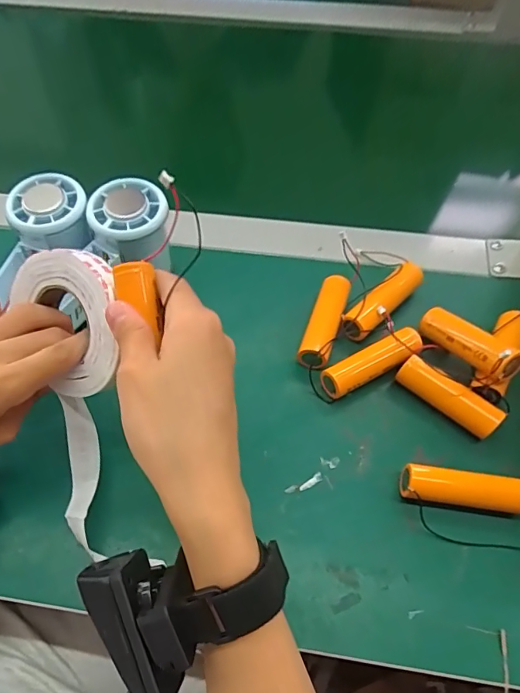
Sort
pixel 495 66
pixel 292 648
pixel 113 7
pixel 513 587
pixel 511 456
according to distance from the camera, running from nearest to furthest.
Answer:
pixel 292 648, pixel 513 587, pixel 511 456, pixel 113 7, pixel 495 66

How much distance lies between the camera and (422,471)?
0.29m

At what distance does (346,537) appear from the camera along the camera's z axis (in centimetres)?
27.8

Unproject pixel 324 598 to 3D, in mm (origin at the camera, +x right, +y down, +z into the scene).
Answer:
(40, 157, 253)

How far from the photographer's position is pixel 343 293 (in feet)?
1.23

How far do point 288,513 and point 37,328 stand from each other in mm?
188

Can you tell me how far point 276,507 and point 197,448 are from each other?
0.13 metres

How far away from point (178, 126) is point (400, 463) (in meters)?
0.93

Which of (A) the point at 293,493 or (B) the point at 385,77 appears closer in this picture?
(A) the point at 293,493

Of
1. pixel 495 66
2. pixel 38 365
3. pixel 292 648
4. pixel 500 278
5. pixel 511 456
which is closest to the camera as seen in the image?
pixel 292 648

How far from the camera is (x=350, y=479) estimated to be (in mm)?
301

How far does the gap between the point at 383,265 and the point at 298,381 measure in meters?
0.13

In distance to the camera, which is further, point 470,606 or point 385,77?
point 385,77

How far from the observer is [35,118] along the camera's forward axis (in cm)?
93.5

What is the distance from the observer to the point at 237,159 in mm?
1159

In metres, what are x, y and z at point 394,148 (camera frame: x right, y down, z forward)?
(0.208, -0.280, 0.886)

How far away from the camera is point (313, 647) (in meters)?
0.23

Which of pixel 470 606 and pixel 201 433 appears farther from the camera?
pixel 470 606

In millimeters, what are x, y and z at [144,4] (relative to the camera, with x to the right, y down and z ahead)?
(-140, -363, 643)

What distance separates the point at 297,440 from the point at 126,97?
0.84 m

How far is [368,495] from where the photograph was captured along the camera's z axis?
0.970 feet

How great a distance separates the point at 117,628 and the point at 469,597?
210mm

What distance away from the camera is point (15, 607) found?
1.139 ft
